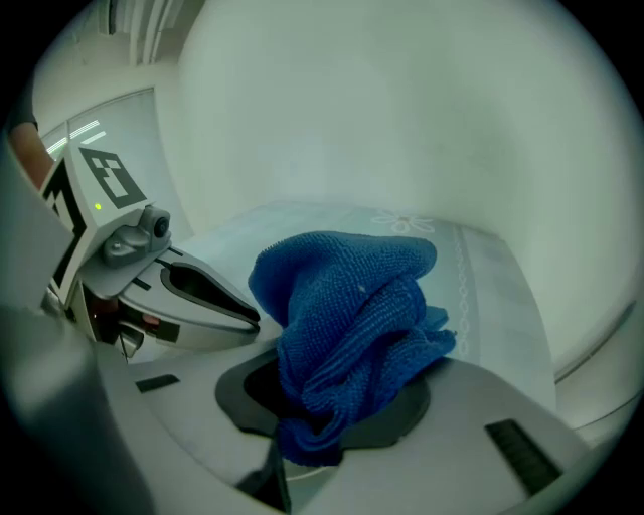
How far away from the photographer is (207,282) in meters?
0.117

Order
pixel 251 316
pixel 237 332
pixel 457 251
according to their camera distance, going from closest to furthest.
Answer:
pixel 237 332 < pixel 251 316 < pixel 457 251

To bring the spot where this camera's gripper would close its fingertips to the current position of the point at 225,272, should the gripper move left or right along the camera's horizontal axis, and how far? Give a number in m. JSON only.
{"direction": "left", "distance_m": 0.171}

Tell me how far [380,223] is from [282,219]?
0.893 ft

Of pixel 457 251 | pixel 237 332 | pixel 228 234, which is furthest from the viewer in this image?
pixel 228 234

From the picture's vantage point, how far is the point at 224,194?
35.28 inches

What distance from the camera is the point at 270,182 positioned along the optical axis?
634mm

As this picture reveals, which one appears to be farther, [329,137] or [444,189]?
[329,137]

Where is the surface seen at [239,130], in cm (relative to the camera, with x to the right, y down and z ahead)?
(-40.9, -61.7, 56.4)

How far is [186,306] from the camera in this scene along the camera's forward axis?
0.076 meters

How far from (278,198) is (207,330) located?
26.29 inches

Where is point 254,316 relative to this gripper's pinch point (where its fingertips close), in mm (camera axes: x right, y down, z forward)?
(-57, 2, 21)

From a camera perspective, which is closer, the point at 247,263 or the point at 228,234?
the point at 247,263

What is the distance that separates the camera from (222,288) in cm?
12.4

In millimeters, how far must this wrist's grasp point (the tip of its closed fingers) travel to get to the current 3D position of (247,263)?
214

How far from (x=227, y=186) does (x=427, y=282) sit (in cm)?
112.0

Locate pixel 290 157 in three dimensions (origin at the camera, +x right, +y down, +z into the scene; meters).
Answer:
(-0.125, -0.371, 0.508)

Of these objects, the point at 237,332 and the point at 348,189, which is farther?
the point at 348,189

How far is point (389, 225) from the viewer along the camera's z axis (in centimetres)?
33.3

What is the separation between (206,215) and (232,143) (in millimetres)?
631

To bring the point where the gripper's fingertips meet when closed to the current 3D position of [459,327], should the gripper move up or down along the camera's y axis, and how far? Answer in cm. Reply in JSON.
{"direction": "down", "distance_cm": 2.6}

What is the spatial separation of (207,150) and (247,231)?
0.978 m

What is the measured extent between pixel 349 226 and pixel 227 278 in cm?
27.3

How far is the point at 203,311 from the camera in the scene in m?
0.084

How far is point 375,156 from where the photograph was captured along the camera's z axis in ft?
1.174

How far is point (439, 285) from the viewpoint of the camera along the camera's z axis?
179 mm

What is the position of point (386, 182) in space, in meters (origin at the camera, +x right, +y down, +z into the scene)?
(0.174, -0.203, 0.378)
